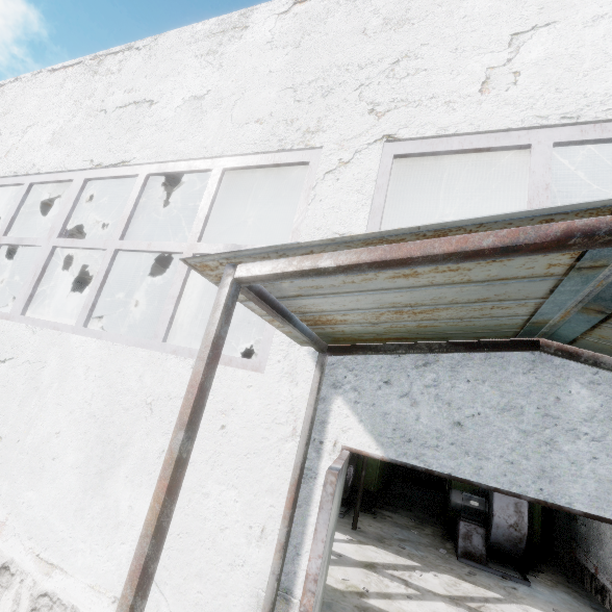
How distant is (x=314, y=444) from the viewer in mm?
2568

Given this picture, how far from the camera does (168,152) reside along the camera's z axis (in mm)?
4583

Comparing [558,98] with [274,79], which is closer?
[558,98]

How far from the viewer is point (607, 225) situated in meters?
1.02

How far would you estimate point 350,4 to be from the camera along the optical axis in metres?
4.36

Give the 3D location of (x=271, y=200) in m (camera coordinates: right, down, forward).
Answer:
(-0.84, -2.52, 8.09)

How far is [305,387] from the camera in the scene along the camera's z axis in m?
2.76

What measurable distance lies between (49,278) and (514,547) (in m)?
25.1

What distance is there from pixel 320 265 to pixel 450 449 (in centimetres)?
176

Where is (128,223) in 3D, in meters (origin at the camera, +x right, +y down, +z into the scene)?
(-2.37, -1.09, 4.45)

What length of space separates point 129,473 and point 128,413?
0.55 metres

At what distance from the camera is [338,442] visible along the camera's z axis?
252 centimetres

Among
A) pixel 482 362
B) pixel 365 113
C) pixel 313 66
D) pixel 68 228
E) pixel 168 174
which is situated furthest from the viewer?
pixel 68 228

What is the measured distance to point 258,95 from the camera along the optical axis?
4.35 meters

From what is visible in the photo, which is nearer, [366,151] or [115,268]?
[366,151]

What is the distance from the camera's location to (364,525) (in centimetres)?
816

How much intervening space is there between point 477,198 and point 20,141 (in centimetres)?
872

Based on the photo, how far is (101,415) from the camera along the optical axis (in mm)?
3375

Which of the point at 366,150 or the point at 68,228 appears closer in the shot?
the point at 366,150

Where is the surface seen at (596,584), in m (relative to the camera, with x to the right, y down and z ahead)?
(6.26, 6.00, 7.04)

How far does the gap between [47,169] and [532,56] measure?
6.85 metres

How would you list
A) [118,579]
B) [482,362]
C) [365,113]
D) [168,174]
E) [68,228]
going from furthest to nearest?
[68,228]
[168,174]
[365,113]
[118,579]
[482,362]

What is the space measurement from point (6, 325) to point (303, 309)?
474 centimetres
